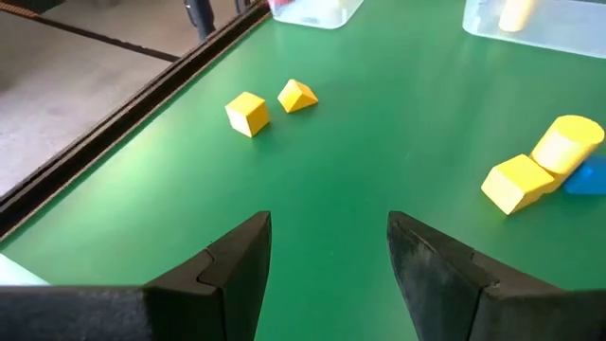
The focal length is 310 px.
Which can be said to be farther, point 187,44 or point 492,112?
point 187,44

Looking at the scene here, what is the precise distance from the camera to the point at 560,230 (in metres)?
0.230

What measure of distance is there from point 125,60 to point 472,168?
8.151 feet

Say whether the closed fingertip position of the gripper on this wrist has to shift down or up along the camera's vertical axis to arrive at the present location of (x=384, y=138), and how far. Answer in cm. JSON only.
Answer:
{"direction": "up", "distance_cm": 5.4}

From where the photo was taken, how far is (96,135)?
0.337 meters

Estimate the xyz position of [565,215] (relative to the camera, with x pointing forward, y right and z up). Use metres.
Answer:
(0.237, 0.204, -0.033)

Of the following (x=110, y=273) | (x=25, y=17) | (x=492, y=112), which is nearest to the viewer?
(x=110, y=273)

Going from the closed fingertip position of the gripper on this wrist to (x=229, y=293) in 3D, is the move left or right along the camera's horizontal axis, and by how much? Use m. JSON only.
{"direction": "left", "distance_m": 0.025}

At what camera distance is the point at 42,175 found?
0.992 feet

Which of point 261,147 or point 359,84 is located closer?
point 261,147

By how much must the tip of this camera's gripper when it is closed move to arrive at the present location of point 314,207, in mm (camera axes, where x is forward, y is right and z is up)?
(156, -2, -11)

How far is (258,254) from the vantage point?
83mm

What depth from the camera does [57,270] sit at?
0.255 m

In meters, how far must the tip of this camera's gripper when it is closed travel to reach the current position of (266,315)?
0.139

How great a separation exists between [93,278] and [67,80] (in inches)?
95.55

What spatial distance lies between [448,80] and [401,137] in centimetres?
11.0

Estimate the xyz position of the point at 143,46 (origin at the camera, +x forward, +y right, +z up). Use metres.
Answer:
(2.237, -1.187, 0.931)

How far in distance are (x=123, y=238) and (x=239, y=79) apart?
0.234 meters

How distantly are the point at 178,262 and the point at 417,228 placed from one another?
0.216 metres

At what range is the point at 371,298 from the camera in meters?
0.215

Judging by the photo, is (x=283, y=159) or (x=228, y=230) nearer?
(x=228, y=230)

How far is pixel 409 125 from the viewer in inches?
12.36

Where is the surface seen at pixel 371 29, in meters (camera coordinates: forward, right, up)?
(0.437, 0.095, 0.206)

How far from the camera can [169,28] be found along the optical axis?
7.844ft

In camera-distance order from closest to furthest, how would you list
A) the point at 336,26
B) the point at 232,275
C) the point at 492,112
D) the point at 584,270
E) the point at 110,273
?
the point at 232,275 → the point at 584,270 → the point at 110,273 → the point at 492,112 → the point at 336,26

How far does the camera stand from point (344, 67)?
389 millimetres

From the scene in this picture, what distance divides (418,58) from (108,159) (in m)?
0.383
